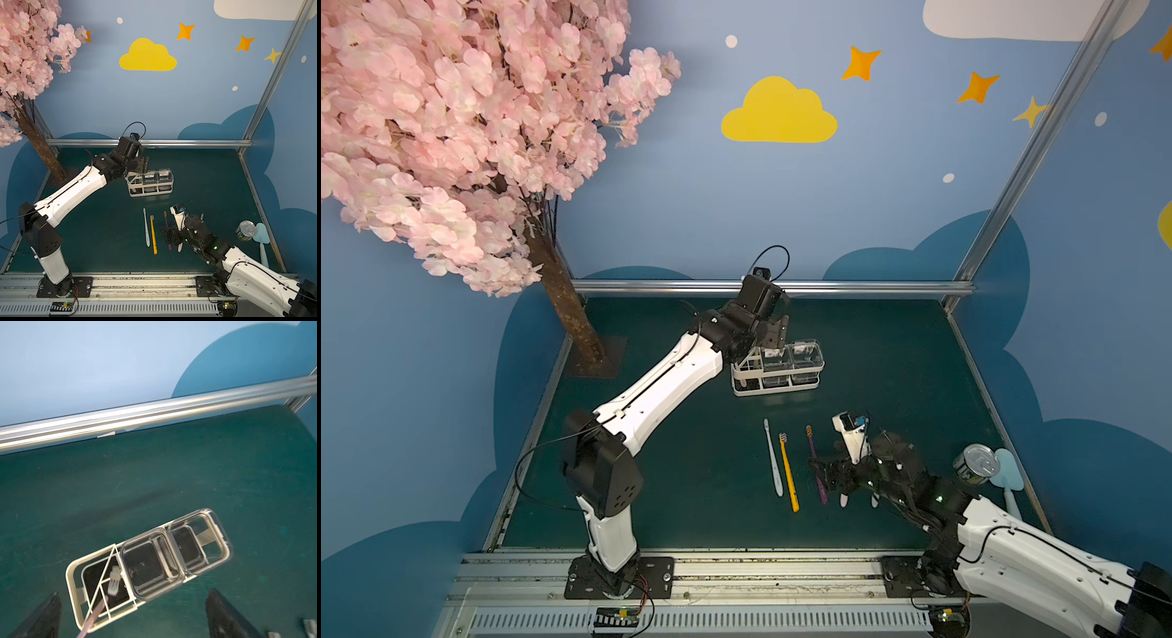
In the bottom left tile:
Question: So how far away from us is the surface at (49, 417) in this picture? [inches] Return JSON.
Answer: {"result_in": 14.1}

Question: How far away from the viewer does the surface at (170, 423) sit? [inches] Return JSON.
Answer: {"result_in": 19.2}

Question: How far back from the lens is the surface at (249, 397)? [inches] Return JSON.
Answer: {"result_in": 18.5}

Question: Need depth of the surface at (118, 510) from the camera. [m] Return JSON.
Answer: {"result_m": 0.362}

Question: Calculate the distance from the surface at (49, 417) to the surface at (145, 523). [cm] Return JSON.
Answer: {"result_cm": 29.4}

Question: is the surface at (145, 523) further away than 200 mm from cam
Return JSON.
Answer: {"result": true}

